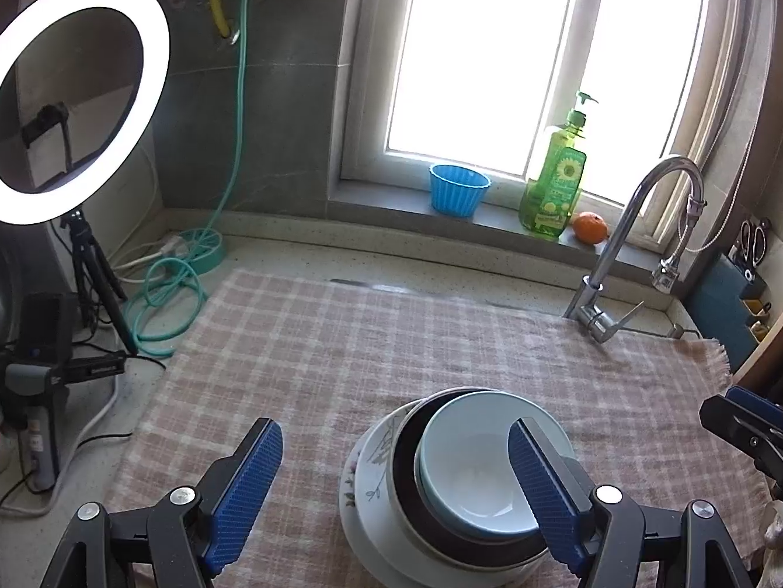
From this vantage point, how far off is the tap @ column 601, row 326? 483 mm
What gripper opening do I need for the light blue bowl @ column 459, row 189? 94 mm
